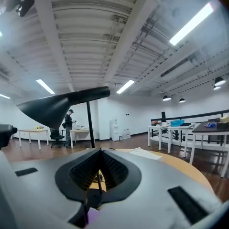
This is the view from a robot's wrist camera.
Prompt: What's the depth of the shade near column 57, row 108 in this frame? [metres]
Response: about 0.158 m

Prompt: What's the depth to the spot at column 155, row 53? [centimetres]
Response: about 177.7 cm

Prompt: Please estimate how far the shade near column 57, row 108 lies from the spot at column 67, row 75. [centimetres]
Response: about 283.4 cm

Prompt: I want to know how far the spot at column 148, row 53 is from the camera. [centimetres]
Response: about 181.4 cm

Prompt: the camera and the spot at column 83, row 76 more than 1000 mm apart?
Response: yep

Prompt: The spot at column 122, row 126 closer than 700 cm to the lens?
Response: yep

